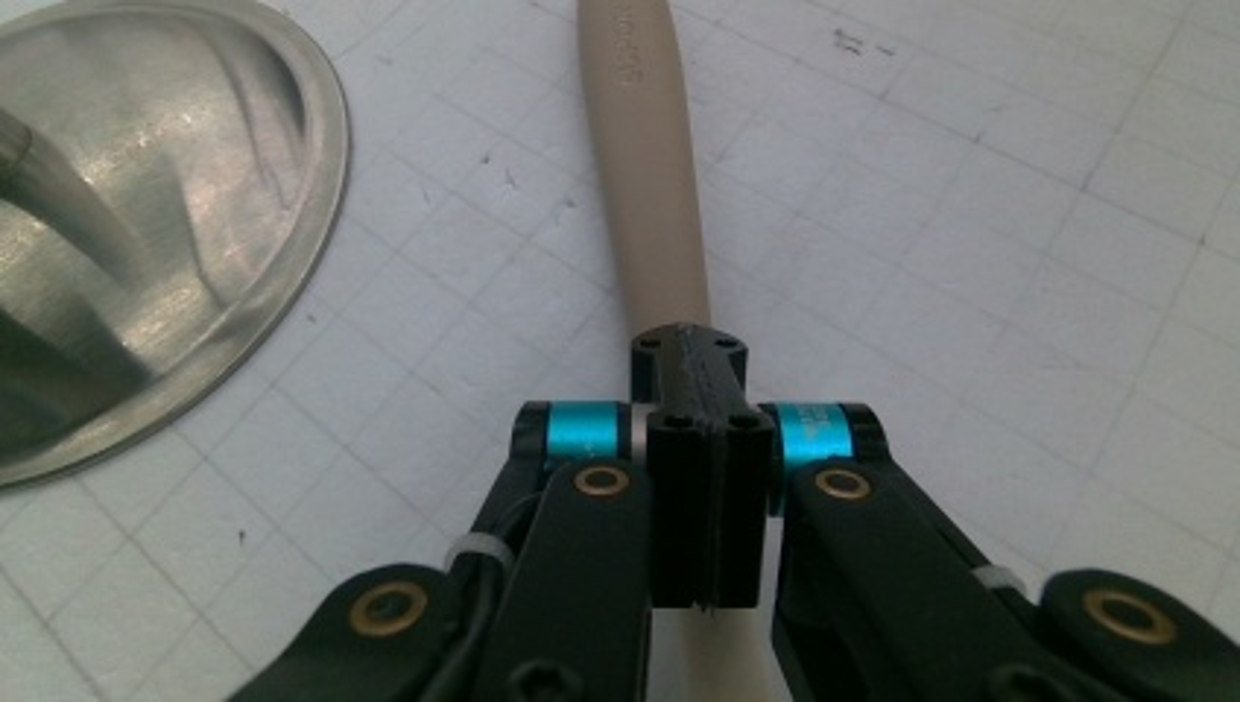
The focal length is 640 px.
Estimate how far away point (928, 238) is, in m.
0.134
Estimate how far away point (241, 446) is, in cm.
13.0
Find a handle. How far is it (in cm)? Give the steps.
Pixel: (630, 54)
Endpoints: (600, 168), (690, 156)
Size in the image = √((690 − 600)² + (168 − 156)²) = 91 px
Actual size ≈ 2.0 cm
Distance from the camera = focal length × actual size ÷ size in the image = 640 × 2.0 ÷ 91 = 14.1 cm
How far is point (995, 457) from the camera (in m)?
0.116
